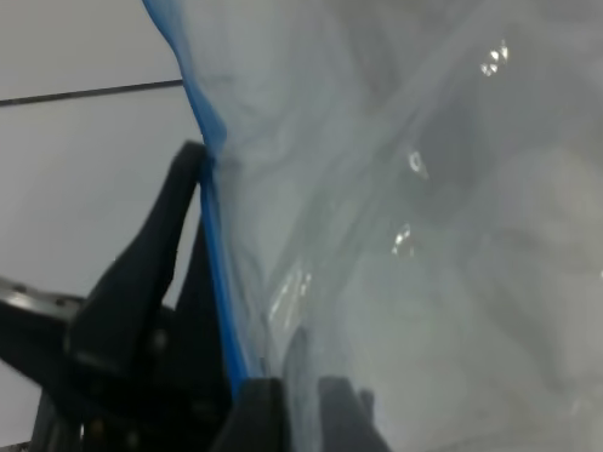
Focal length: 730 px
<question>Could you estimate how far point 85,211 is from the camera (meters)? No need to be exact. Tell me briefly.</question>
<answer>0.47 m or so.</answer>
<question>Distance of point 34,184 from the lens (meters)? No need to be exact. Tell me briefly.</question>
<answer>Around 0.46 m.</answer>
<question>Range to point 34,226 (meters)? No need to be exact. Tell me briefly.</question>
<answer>0.47 m.</answer>
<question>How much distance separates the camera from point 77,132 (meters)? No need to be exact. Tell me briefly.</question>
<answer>Depth: 0.46 m.</answer>
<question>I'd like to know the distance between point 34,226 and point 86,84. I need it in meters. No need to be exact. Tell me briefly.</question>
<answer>Somewhere around 0.10 m.</answer>
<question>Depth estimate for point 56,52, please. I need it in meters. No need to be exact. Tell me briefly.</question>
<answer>0.44 m.</answer>
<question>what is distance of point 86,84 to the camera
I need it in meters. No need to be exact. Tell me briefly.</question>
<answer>0.45 m or so.</answer>
